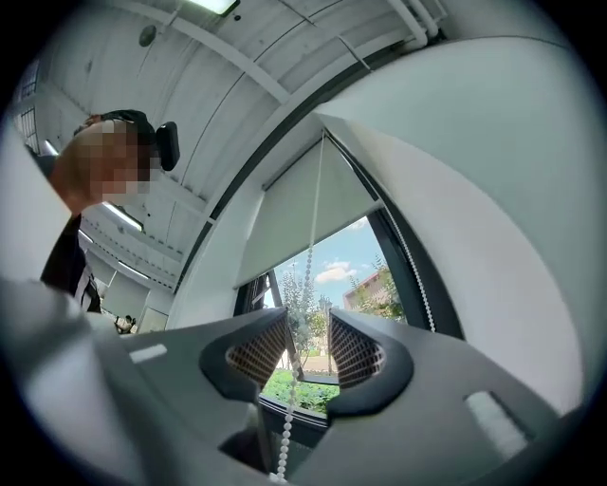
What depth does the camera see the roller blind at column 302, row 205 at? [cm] 61.1 cm.
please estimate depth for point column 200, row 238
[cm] 193.3 cm.
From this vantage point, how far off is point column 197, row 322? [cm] 44.3 cm.
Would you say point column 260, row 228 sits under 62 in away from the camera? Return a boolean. True
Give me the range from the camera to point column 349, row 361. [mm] 75 mm.
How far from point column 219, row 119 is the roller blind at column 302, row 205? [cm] 127.4 cm.
